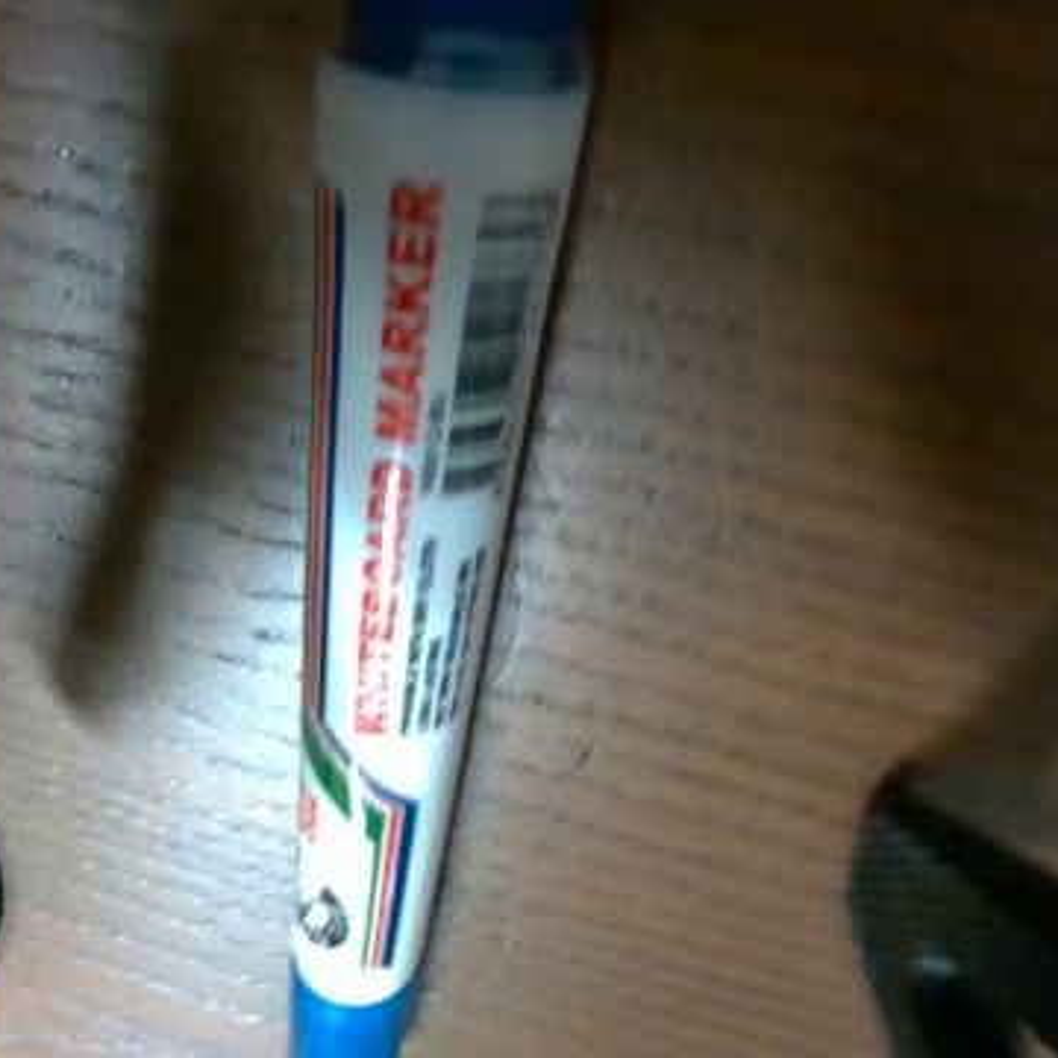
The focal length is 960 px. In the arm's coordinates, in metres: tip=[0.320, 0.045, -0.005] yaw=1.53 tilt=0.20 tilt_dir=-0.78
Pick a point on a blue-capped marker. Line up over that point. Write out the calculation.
Blue-capped marker: at (451, 83)
Spot straight below the gripper: (418, 874)
Offset right in the image ~ 0.003 m
Offset up in the image ~ 0.073 m
Image right, in the arm's axes = (cos(yaw), sin(yaw)) = (cos(1.53), sin(1.53)) = (0.041, 0.999)
Image up, in the arm's axes = (-sin(yaw), cos(yaw)) = (-0.999, 0.041)
Move = offset right * image right + offset up * image up = 0.003 * (0.041, 0.999) + 0.073 * (-0.999, 0.041) = (-0.073, 0.006) m
Goal = tip + move = (0.320, 0.045) + (-0.073, 0.006) = (0.247, 0.051) m
Length of the move = sqrt((-0.073)**2 + 0.006**2) = 0.073 m
Lined up to begin with (within 0.02 m)? 0.073 >= 0.02, so no
